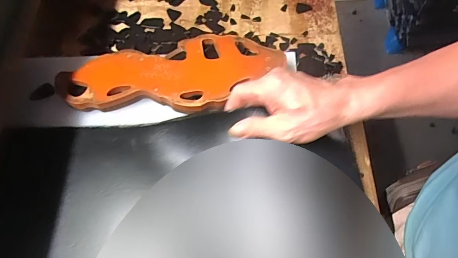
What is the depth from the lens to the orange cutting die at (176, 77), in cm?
41.7
